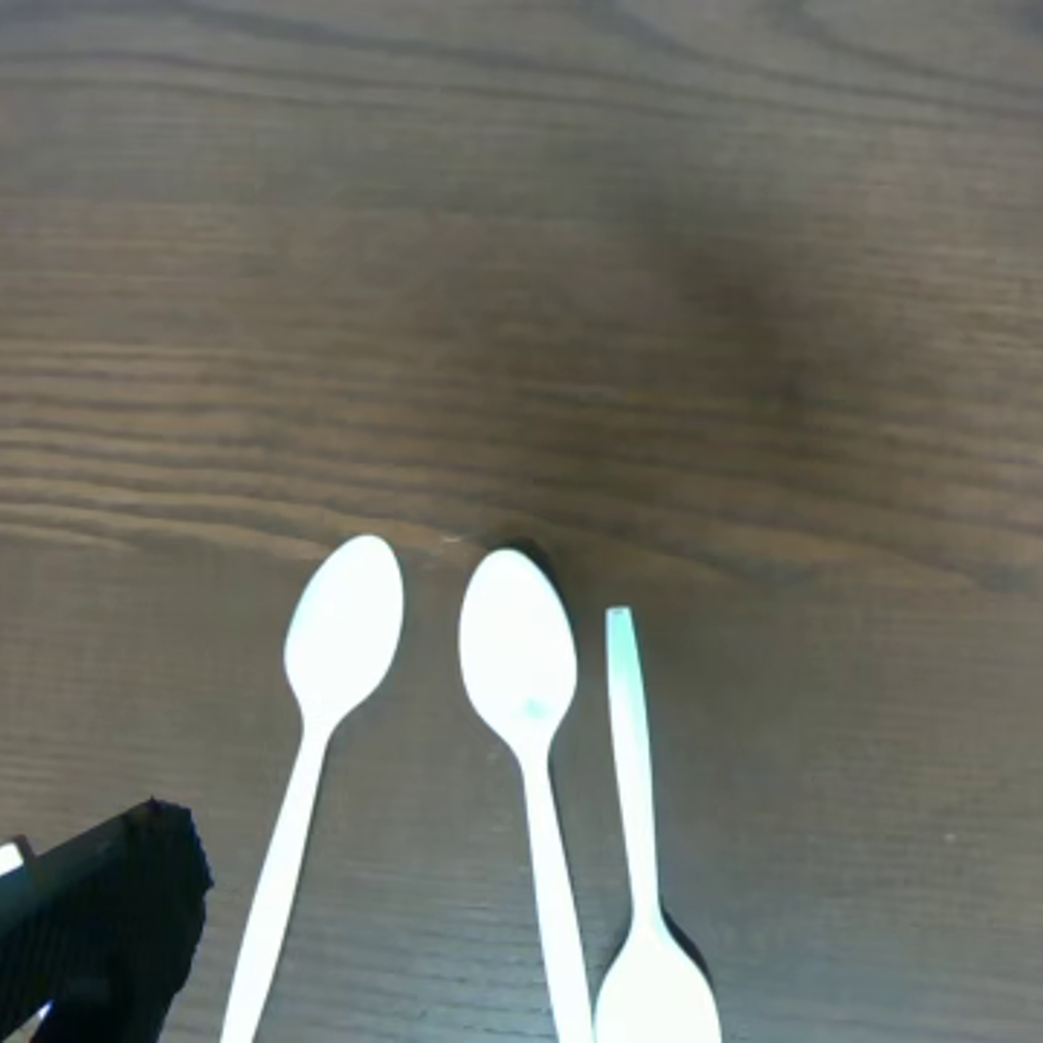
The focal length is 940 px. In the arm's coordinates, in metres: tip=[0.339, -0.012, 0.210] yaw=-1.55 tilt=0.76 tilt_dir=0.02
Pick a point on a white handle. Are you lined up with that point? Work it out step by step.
White handle: pixel (563, 966)
Where the gripper would land if it went straight down: (624, 832)
Gap right in the picture ≈ -0.019 m
Gap up in the picture ≈ -0.041 m
Picture right, in the arm's axes = (cos(yaw), sin(yaw)) = (cos(-1.55), sin(-1.55)) = (0.021, -1.000)
Picture up, in the arm's axes = (-sin(yaw), cos(yaw)) = (1.000, 0.021)
Move = gap right × picture right + gap up × picture up = -0.019 × (0.021, -1.000) + (-0.041) × (1.000, 0.021) = (-0.041, 0.018) m
Goal = tip + move = (0.339, -0.012) + (-0.041, 0.018) = (0.298, 0.006) m
Distance to move = √((-0.041)² + 0.018²) = 0.045 m
Lined up (within 0.02 m)? 0.045 ≥ 0.02, so no
